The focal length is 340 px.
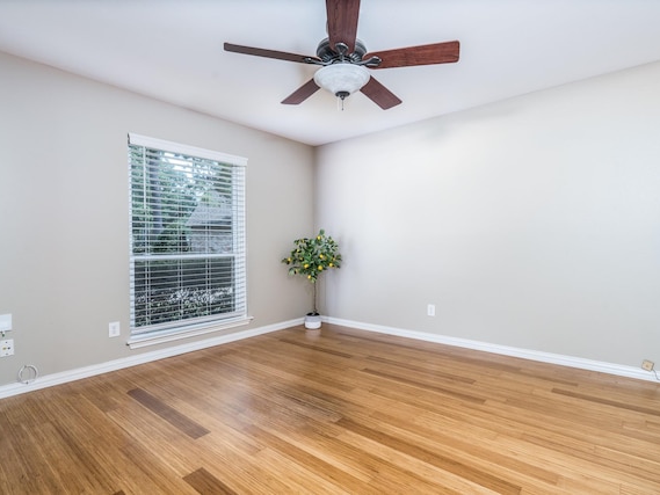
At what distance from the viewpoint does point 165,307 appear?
3.54 m

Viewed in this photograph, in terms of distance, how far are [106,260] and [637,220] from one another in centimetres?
463

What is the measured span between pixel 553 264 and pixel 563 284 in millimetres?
196

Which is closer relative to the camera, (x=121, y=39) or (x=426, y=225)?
(x=121, y=39)

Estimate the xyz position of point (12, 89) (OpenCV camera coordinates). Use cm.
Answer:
(-243, -121, 265)

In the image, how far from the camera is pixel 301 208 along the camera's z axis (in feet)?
16.2

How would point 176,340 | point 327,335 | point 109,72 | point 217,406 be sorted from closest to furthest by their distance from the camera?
point 217,406
point 109,72
point 176,340
point 327,335

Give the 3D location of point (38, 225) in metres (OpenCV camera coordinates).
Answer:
(-2.33, -0.18, 2.77)

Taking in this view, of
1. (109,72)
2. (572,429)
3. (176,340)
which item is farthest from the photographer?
(176,340)

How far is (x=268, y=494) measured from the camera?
155 centimetres

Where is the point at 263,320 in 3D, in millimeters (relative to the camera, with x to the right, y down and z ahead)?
(-855, 955, 4411)

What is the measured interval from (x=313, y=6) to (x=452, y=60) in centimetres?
92

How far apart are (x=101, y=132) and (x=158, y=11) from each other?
55.6 inches

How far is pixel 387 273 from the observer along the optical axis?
4289mm

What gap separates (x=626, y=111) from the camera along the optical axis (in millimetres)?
2753

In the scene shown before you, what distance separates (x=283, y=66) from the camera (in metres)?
2.73

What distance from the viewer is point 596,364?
114 inches

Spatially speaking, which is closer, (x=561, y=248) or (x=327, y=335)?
(x=561, y=248)

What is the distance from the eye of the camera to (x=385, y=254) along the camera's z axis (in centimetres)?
431

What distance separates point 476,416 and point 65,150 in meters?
3.79

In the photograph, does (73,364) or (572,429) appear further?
(73,364)

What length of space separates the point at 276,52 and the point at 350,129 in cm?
230

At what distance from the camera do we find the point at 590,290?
9.58 ft
